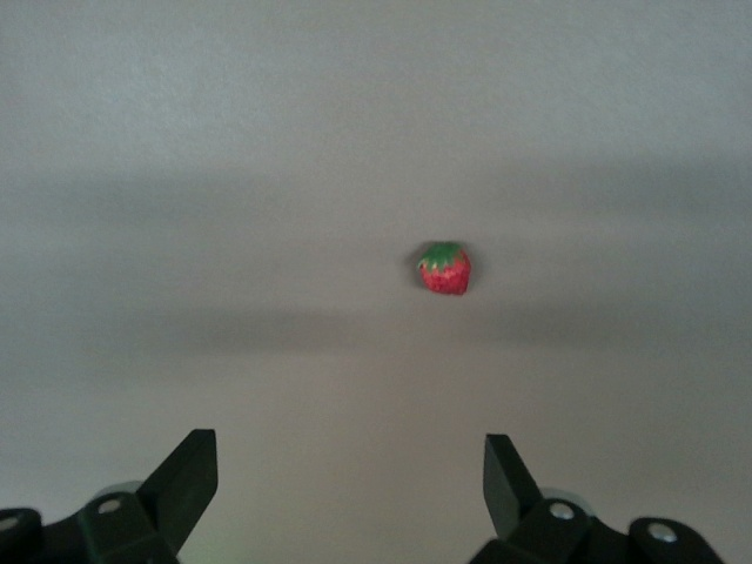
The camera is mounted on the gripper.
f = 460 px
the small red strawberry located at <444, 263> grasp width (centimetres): 3
